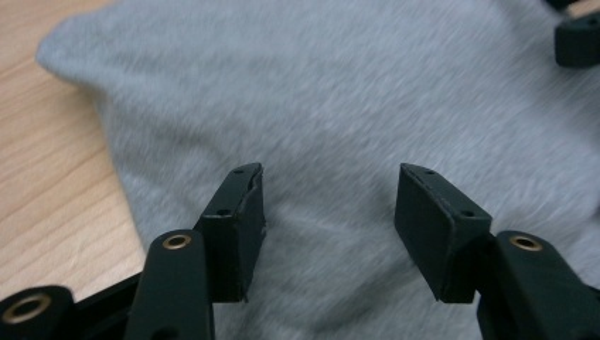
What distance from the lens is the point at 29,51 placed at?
172 millimetres

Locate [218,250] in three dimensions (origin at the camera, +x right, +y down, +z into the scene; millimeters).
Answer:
(-19, 18, 70)

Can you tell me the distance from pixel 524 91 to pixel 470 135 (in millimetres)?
44

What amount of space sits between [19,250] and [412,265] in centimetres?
14.7

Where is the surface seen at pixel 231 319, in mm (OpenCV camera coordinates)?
(-20, 44, 91)

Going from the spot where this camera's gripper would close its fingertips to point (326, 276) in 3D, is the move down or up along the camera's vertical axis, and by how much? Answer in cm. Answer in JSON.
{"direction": "down", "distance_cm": 2.5}

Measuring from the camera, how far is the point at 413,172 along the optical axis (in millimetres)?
89

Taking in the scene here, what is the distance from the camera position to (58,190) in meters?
0.13

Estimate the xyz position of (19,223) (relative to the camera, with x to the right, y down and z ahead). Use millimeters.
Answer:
(-115, 21, 124)

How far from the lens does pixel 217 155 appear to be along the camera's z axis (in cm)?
11.7

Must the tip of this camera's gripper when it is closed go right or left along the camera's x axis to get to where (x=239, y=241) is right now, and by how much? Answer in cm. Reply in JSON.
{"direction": "left", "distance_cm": 2.3}

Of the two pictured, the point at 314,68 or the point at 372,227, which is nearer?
the point at 372,227

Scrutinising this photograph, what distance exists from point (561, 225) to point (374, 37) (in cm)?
11.2

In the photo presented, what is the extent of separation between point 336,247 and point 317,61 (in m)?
0.09

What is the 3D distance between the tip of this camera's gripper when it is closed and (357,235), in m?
0.02

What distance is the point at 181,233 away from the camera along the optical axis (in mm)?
69

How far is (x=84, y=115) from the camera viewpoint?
152 mm

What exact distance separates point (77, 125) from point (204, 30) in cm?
7.8

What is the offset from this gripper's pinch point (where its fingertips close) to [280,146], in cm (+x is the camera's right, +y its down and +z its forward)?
(-1.7, -1.6, 0.1)

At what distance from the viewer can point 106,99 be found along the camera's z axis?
12.8cm

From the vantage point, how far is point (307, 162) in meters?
0.11

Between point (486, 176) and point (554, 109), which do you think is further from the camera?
point (554, 109)

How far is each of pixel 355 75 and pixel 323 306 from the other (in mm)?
97

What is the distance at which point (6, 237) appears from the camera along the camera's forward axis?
122mm

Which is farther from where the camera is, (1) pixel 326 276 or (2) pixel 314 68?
(2) pixel 314 68
